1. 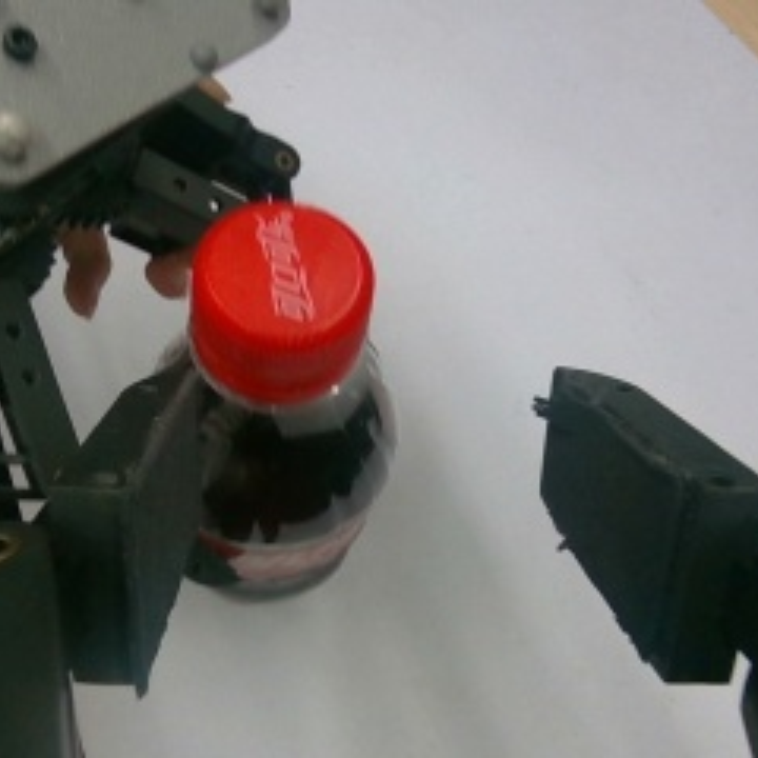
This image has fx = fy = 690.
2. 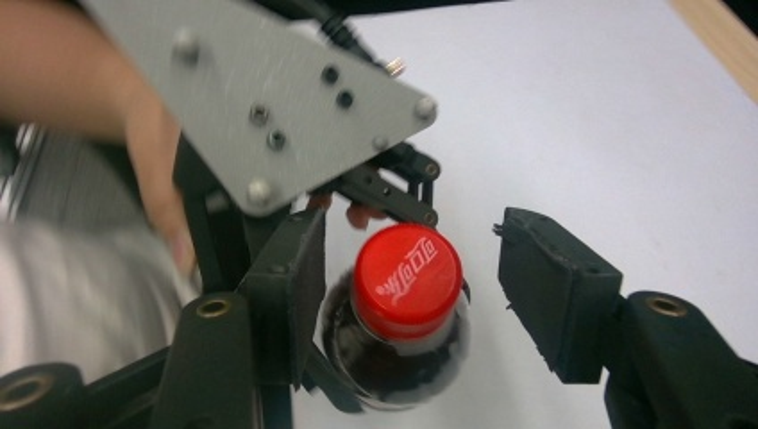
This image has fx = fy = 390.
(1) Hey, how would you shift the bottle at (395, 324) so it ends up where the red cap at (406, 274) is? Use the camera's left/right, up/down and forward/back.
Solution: Right by 0.003 m, then up by 0.013 m, then forward by 0.003 m.
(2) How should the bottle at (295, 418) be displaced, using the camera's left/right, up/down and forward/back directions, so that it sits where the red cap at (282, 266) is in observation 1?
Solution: Left by 0.002 m, then up by 0.026 m, then back by 0.014 m.
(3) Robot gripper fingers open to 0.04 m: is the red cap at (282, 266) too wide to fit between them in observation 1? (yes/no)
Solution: No.
